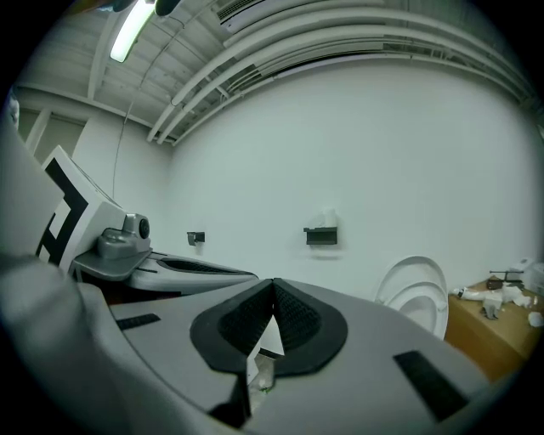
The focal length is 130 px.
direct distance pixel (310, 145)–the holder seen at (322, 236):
23.4in.
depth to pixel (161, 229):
67.8in.
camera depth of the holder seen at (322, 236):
27.6in.
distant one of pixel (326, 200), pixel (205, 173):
Pixel (205, 173).
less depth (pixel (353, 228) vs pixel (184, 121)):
Pixel (353, 228).
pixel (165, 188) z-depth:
71.5in.
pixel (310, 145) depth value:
30.7in.
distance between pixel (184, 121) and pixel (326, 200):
104.1in.
